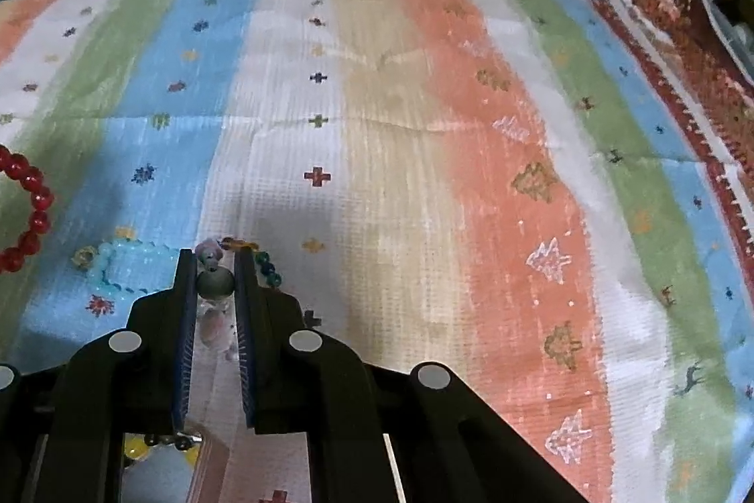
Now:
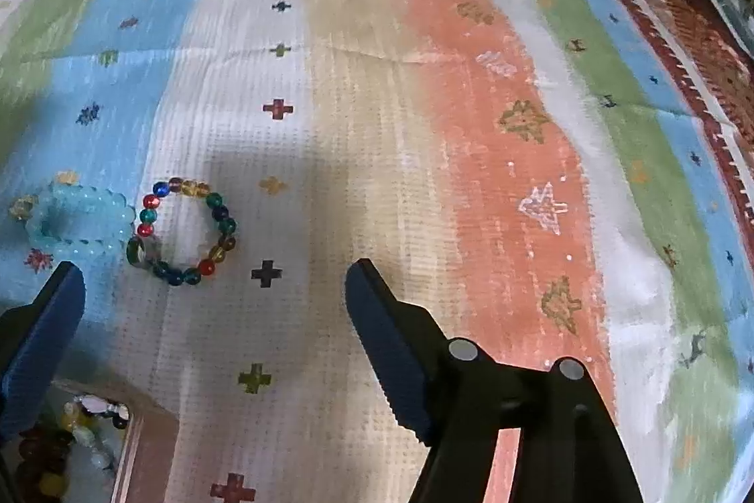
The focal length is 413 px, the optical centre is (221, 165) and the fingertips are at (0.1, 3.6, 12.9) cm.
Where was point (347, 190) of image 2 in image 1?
[378, 250]
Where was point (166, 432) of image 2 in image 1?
[221, 456]
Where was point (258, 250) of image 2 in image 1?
[301, 301]
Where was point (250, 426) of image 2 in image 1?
[294, 452]
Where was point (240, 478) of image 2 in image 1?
[283, 494]
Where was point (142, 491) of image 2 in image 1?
out of view
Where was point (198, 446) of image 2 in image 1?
[246, 470]
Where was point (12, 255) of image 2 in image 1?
[74, 301]
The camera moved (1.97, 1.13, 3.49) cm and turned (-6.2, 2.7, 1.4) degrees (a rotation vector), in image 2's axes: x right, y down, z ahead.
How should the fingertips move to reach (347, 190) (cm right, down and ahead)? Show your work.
Same point in image 1: (378, 250)
Lens distortion: too large to triangulate
Depth ≈ 23.9 cm
Right of the camera ≈ 7.6 cm
Down from the camera ≈ 1.5 cm
Offset = (right, down, depth) − fingertips = (7.6, 1.5, 23.9) − (0.1, 3.6, 12.9) = (7.5, -2.1, 11.0) cm
Would closing now pinch that exact spot? no
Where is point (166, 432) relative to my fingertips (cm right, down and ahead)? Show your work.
Same point in image 1: (221, 456)
Lens distortion: too large to triangulate
Depth ≈ 15.6 cm
Right of the camera ≈ -2.5 cm
Down from the camera ≈ 11.9 cm
Offset = (right, down, depth) − fingertips = (-2.5, 11.9, 15.6) − (0.1, 3.6, 12.9) = (-2.6, 8.3, 2.7) cm
Would closing now pinch that exact spot? no
